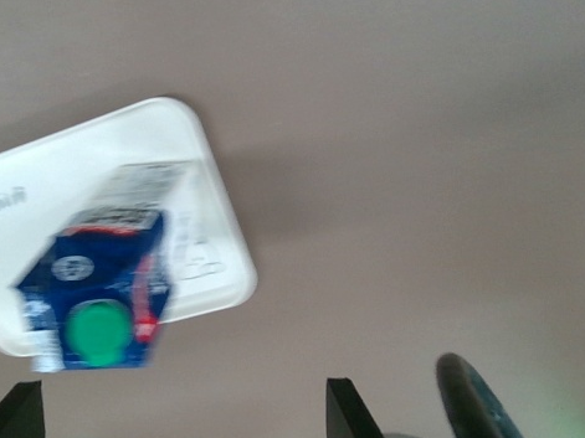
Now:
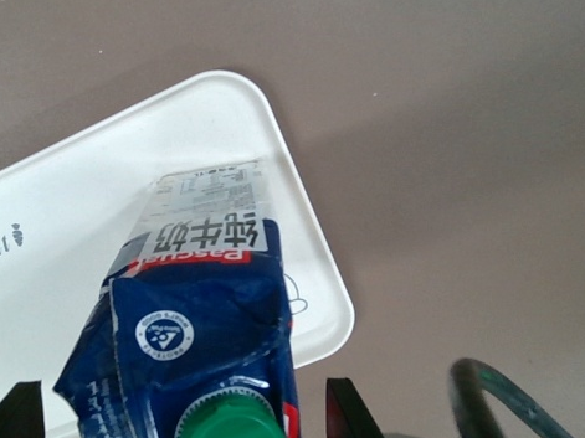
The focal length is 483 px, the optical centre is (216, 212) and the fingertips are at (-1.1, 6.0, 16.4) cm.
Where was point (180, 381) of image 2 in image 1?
[76, 292]
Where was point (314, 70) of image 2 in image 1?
[236, 102]
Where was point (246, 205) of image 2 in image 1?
[158, 197]
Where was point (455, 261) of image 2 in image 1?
[337, 247]
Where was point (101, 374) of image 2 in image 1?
[42, 281]
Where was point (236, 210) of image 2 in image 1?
[149, 200]
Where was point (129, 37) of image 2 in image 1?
[105, 67]
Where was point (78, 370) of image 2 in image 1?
[29, 279]
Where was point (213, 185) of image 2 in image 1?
[147, 178]
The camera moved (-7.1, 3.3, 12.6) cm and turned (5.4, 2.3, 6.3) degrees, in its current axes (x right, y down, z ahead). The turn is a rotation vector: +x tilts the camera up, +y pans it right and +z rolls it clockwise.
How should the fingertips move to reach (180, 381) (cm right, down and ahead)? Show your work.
Match in image 1: (76, 292)
Lens distortion: small
Without the rotation = (76, 292) rotated by (-5.4, -2.3, -6.3) degrees = (64, 358)
Disparity in x = 64 - 180 = -116 px
Pixels from centre = 64 - 216 = -152 px
Depth = (focal length · move right - pixels from centre · move ahead) / disparity = (483 · (-7.1) - (-152) · 12.6) / (-116) = (-3429.3 - (-1915.2)) / (-116) = -1514.1 / (-116) = 13.1 cm
Right of the camera = (x - centre x) · depth / focal length = (180 - 216) · 13.1 / 483 = -1.0 cm
Down from the camera = (y - centre y) · depth / focal length = (381 - 212) · 13.1 / 483 = 4.6 cm
From the fingertips = (right, down, depth) - fingertips = (-1.0, 4.6, 13.1) - (-1.1, 6.0, 16.4) = (0.1, -1.4, -3.3) cm
Between the fingers? maybe
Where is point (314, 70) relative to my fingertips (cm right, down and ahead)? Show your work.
Match in image 1: (236, 102)
Lens distortion: small
Without the rotation = (236, 102) rotated by (-5.4, -2.3, -6.3) degrees = (207, 149)
Disparity in x = 207 - 314 = -107 px
Pixels from centre = 207 - 216 = -9 px
Depth = (focal length · move right - pixels from centre · move ahead) / disparity = (483 · (-7.1) - (-9) · 12.6) / (-107) = (-3429.3 - (-113.4)) / (-107) = -3315.9 / (-107) = 31.0 cm
Right of the camera = (x - centre x) · depth / focal length = (314 - 216) · 31.0 / 483 = 6.3 cm
Down from the camera = (y - centre y) · depth / focal length = (70 - 212) · 31.0 / 483 = -9.1 cm
From the fingertips = (right, down, depth) - fingertips = (6.3, -9.1, 31.0) - (-1.1, 6.0, 16.4) = (7.4, -15.1, 14.6) cm
Between the fingers? no
